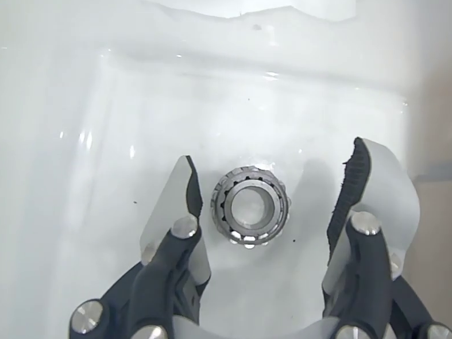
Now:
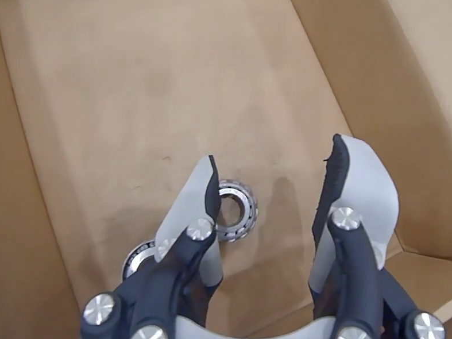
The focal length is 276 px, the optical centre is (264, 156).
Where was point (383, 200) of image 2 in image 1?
moved
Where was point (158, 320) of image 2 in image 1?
on the gripper
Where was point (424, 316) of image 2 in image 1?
on the gripper
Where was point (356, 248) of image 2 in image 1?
on the gripper
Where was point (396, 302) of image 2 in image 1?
on the gripper
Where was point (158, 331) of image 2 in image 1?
on the gripper
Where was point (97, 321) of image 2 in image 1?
on the gripper
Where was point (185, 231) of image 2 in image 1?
on the gripper
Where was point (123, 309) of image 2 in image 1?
on the gripper
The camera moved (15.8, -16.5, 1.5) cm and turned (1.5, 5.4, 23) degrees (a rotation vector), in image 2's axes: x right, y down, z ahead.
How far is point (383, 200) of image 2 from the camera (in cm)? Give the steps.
Same point in image 1: it moved, so can't triangulate
Depth ≈ 9.0 cm
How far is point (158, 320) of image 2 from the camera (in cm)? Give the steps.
Same point in image 1: it moves with the camera, so can't triangulate
Depth ≈ 6.1 cm
